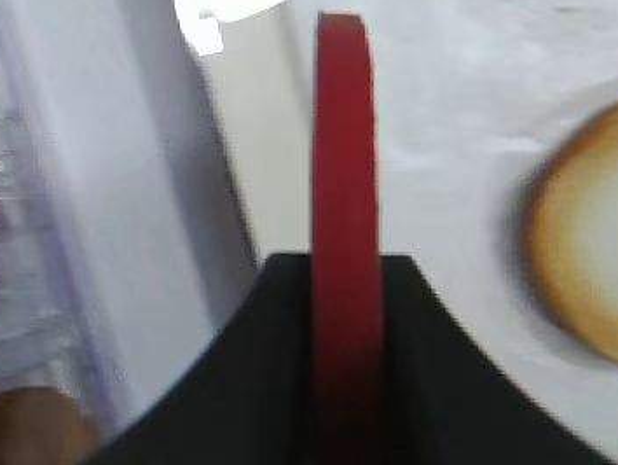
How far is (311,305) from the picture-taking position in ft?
0.326

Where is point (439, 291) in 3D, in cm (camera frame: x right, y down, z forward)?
(4.6, 2.0, 30.7)

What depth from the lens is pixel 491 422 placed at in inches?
3.05

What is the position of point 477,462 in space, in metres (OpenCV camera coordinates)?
(0.013, 0.018, 0.070)

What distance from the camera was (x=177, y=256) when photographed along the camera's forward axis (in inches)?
11.73

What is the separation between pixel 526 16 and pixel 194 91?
0.118m

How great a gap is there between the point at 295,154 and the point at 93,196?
6.9 centimetres

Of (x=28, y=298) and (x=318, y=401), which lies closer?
(x=318, y=401)

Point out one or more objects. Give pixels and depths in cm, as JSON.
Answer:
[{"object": "red tomato slice", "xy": [341, 126], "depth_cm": 10.2}]

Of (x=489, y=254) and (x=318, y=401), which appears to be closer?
(x=318, y=401)

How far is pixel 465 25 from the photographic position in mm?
289

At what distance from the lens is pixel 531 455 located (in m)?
0.072

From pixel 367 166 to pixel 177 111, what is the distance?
0.198 m

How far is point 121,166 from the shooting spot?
290 mm

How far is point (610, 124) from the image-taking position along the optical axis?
0.286 metres

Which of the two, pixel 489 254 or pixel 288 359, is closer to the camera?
pixel 288 359

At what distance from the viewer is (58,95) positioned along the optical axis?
28.4cm

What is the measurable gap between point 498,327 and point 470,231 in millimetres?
37
